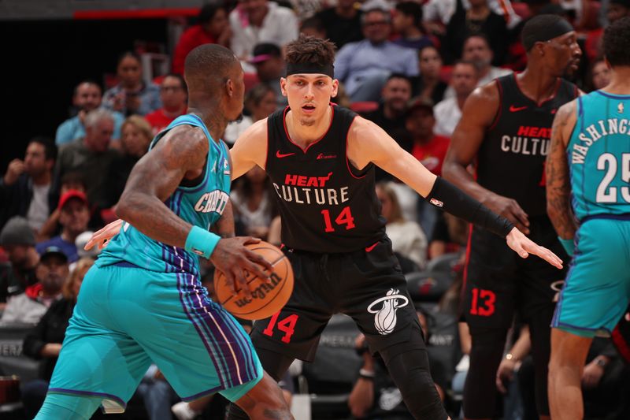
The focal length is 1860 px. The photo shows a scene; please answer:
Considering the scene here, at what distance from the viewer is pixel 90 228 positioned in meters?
18.6

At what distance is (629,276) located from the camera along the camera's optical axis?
10187 millimetres

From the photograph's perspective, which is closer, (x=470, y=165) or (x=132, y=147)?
(x=470, y=165)

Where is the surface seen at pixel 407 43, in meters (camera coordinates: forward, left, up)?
(21.98, -1.09, 1.96)

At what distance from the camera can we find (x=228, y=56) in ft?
28.3

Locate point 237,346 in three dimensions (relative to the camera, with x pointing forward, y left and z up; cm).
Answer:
(812, 34, -60)

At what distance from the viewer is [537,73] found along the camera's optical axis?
11.6 metres

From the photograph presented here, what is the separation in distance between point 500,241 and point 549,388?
130 centimetres

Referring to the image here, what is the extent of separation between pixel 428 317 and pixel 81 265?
2.84 meters

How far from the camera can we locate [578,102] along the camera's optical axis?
1051cm

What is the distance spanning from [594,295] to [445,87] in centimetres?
1118

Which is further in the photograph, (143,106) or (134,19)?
(134,19)

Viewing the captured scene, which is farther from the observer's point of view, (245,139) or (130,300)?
(245,139)

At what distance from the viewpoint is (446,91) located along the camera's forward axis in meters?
20.8

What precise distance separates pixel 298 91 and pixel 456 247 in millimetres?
7814

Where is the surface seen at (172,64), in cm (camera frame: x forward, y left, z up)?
(2416, 185, 189)

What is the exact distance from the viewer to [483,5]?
2169 centimetres

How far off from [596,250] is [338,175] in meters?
1.54

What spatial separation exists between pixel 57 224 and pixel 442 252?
433 cm

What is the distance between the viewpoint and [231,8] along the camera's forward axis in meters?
25.3

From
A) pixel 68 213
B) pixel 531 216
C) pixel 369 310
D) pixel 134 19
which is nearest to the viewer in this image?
pixel 369 310

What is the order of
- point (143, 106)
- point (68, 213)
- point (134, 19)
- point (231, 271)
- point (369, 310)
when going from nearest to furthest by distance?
point (231, 271) → point (369, 310) → point (68, 213) → point (143, 106) → point (134, 19)

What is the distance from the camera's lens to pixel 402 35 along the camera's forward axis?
2237 centimetres
